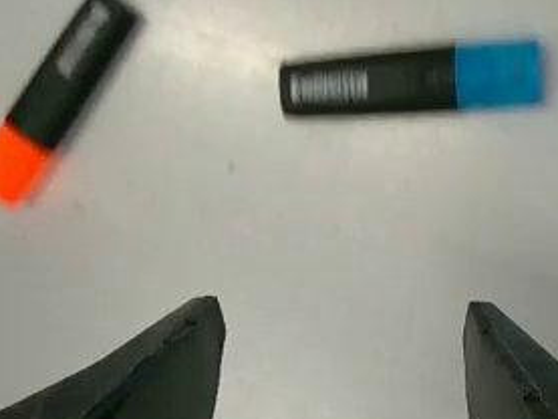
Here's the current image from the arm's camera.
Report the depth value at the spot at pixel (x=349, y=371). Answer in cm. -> around 33.8 centimetres
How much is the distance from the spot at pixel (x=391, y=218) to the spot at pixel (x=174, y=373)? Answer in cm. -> around 21.7 centimetres
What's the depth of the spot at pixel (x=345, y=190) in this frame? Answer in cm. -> around 33.2 centimetres
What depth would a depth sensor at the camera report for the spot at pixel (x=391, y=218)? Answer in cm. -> around 32.7 centimetres
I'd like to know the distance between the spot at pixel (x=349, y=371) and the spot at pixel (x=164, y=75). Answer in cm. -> around 15.1 centimetres
